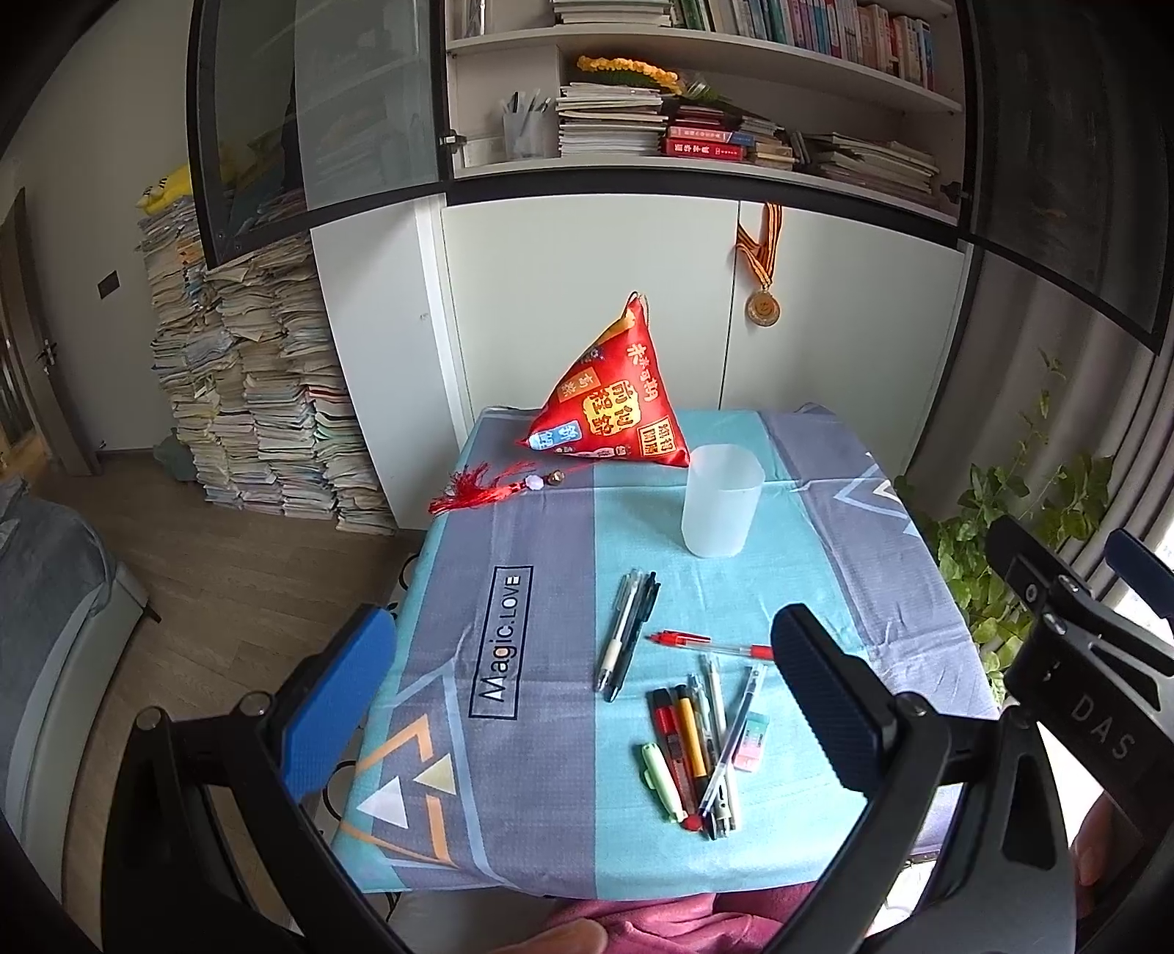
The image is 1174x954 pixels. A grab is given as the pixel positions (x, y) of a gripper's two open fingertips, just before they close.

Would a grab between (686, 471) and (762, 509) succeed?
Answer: Yes

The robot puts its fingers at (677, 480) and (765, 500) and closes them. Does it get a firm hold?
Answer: Yes

